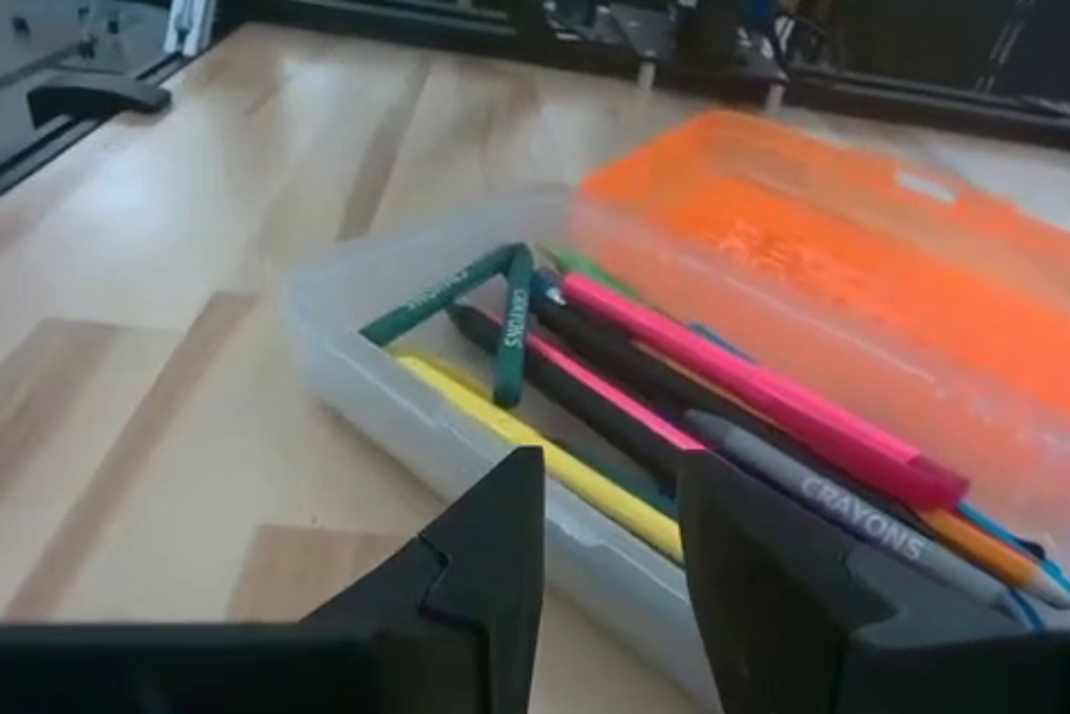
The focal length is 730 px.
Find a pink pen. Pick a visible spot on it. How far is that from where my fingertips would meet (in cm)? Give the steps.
Where the fingertips would meet: at (614, 476), depth ~ 10.9 cm
Pink pen: at (870, 454), depth ~ 19.2 cm
Ahead = object depth - fingertip depth = 19.2 - 10.9 = 8.3 cm
Right of the fingertips ~ 7.6 cm
Down from the fingertips ~ 0.9 cm
Total distance = sqrt(ahead**2 + right**2 + down**2) = sqrt(8.3**2 + 7.6**2 + 0.9**2) = 11.3 cm
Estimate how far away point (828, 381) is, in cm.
24.1
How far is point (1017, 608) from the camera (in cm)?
16.8
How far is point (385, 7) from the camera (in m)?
0.565
